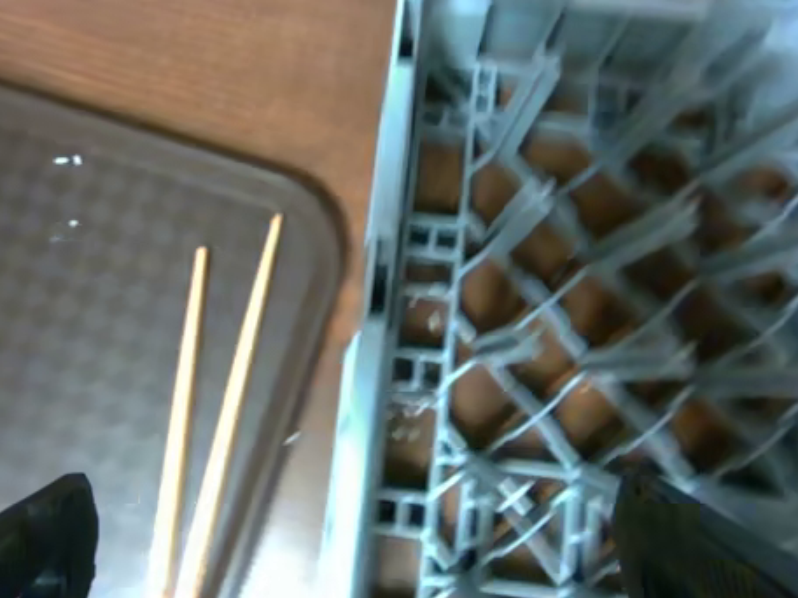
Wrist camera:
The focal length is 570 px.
You're trying to reach the wooden chopstick @ (195, 556). Move left or right?
left
In the direction the gripper is pointing, how far off is the wooden chopstick @ (195, 556) in millimetres?
127
Up or down, and how much, to bring the fingers in line with the wooden chopstick @ (195, 556) in the wrist camera picture in millimetres?
150 down
